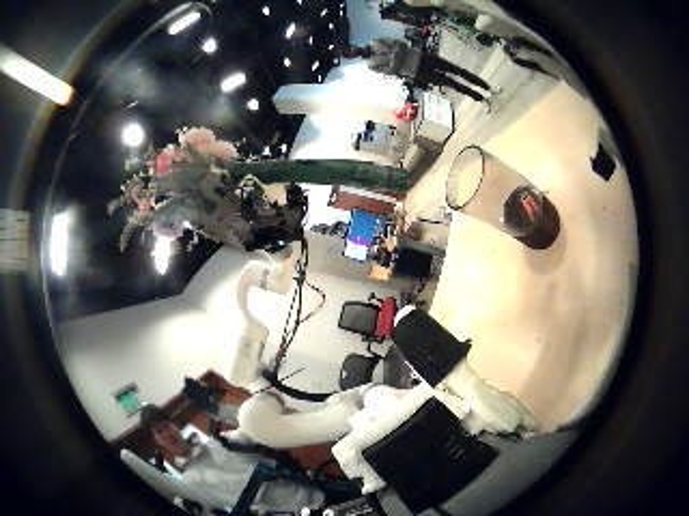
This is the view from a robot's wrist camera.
Operator: What's the length of the vector from the spot at pixel (461,177) to the spot at pixel (349,293) (meters)?
Robot: 2.50
Operator: Is the separation between the spot at pixel (405,241) and the camera under 3 m?
Robot: yes
Operator: Straight-line distance, the spot at pixel (392,175) to the spot at pixel (405,241) (meters)?
Robot: 1.23
Operator: Tell me: the spot at pixel (330,287) or the spot at pixel (461,177), which is nearer the camera?
Robot: spot at pixel (461,177)
Operator: What depth would a depth sensor at the camera report for the spot at pixel (349,293) (meters)?
Robot: 2.62
Operator: So how far away from us is the spot at pixel (418,291) in this picture (meters)?
Robot: 2.17
Operator: Quick one: depth of the spot at pixel (418,190) (meters)?
Robot: 3.17
